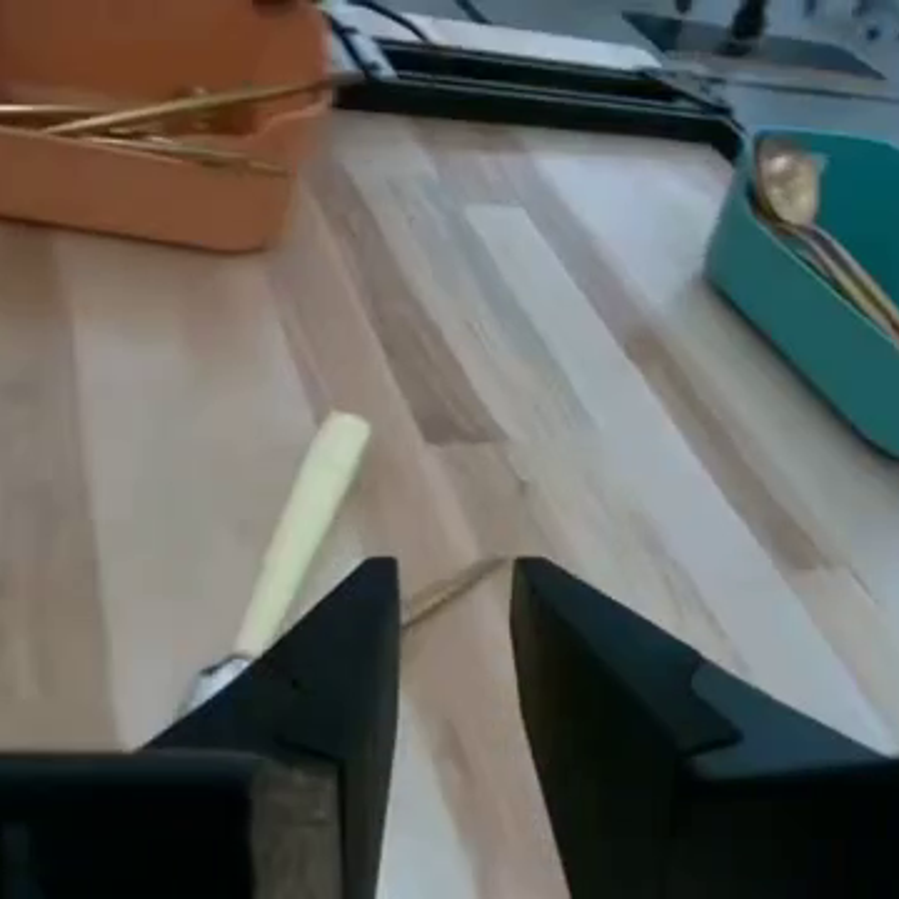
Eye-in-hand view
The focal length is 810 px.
Lining the jaws up with the orange bin at (86, 196) requires a translation of 143 millimeters left and 35 millimeters up.
Counting only the direction the gripper points, the orange bin at (86, 196) is ahead of the jaw tips by 275 millimeters.
